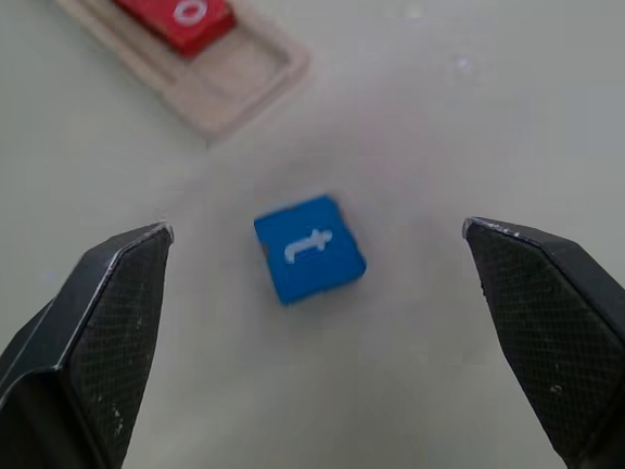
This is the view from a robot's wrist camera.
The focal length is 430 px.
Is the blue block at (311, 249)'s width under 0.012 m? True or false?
False

